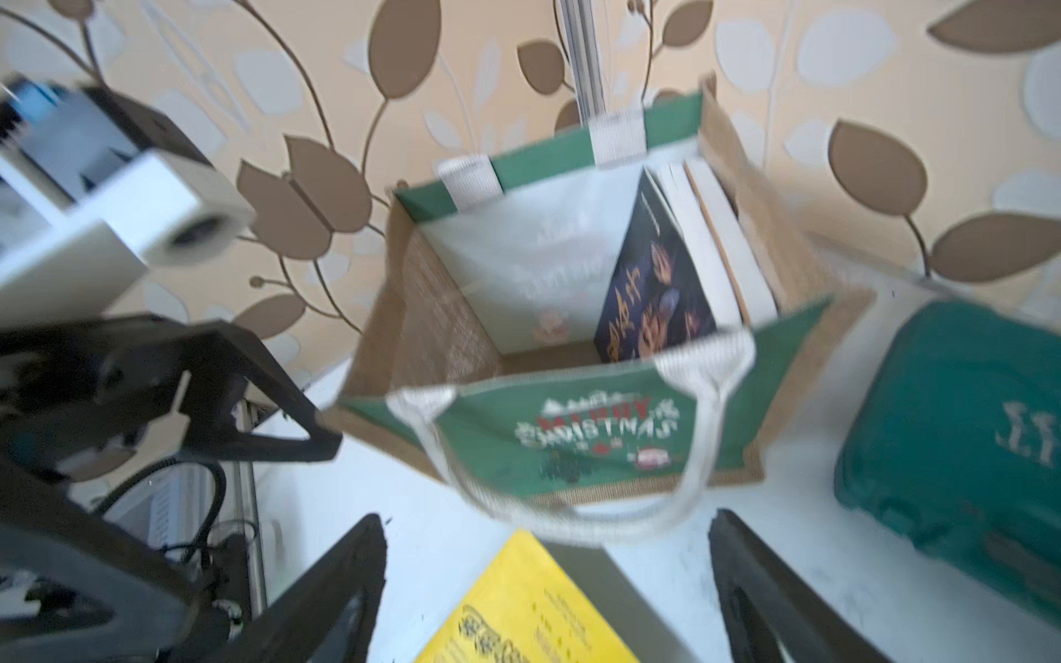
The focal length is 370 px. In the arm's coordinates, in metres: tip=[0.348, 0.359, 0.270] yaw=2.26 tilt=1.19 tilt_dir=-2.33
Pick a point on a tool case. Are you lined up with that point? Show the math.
Tool case: at (948, 461)
Where the gripper would land if lowered vertically: (636, 624)
Error right in the image ≈ 0.226 m
Error up in the image ≈ 0.078 m
Image right, in the arm's axes = (cos(yaw), sin(yaw)) = (cos(2.26), sin(2.26)) = (-0.636, 0.772)
Image up, in the arm's axes = (-sin(yaw), cos(yaw)) = (-0.772, -0.636)
Move = error right × image right + error up × image up = 0.226 × (-0.636, 0.772) + 0.078 × (-0.772, -0.636) = (-0.204, 0.125) m
Target = tip + move = (0.348, 0.359) + (-0.204, 0.125) = (0.144, 0.484) m
Length of the move = √((-0.204)² + 0.125²) = 0.239 m
Lined up (within 0.02 m)? 0.239 ≥ 0.02, so no
